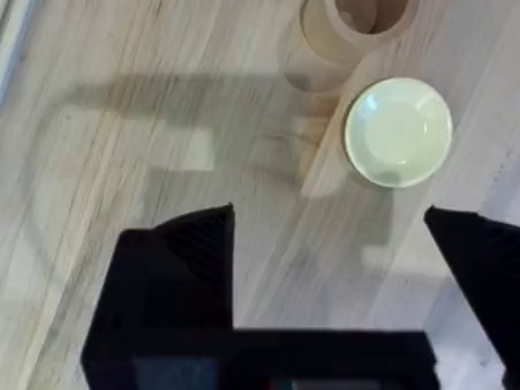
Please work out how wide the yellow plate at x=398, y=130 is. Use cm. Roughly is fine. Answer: 8
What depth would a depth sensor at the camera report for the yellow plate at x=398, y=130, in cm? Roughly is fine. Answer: 31
